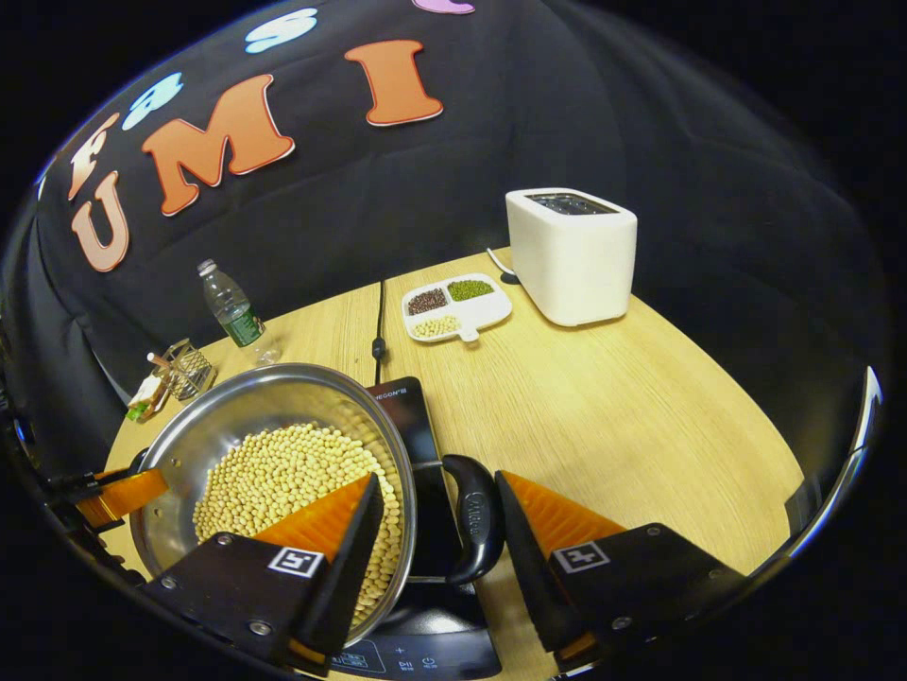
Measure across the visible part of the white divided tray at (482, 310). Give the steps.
Real size ~ 15.1 cm
Opposite edges: (404, 321), (509, 299)
Size in the image = sqrt((509 - 404)**2 + (321 - 299)**2) = 107 px
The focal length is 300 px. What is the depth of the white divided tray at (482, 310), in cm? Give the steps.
Depth = focal length * real size / size in the image = 300 * 15.1 / 107 = 42.3 cm
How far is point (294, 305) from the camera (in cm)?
65.9
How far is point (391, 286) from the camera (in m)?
0.571
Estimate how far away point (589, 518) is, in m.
0.086
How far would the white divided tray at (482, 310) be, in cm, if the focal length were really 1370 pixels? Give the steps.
Depth = focal length * real size / size in the image = 1370 * 15.1 / 107 = 193.3 cm
